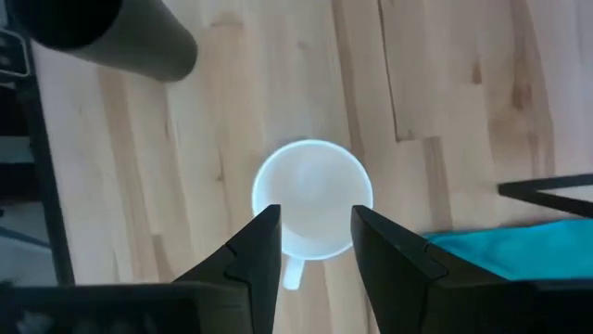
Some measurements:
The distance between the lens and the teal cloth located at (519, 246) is 28.7 cm.
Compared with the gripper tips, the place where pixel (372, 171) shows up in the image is higher.
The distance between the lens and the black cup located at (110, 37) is 18.4 cm.
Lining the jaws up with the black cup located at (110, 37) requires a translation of 12.4 cm left and 6.5 cm up.
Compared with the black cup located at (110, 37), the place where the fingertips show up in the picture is lower.
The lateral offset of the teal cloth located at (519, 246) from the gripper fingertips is 20.4 cm right.
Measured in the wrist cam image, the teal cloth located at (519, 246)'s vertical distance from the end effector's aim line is 11.6 cm down.
